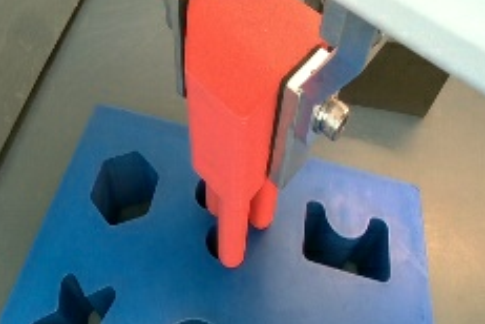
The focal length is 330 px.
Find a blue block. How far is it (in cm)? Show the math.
Pixel: (328, 310)
Opposite edges: (19, 279), (427, 279)
Size in the image = 427 - 19 = 408 px
Physical size: about 23.0 cm
Distance = focal length * physical size / size in the image = 330 * 23.0 / 408 = 18.6 cm
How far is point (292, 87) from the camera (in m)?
0.124
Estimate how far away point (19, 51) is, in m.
0.307
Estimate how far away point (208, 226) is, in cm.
19.8
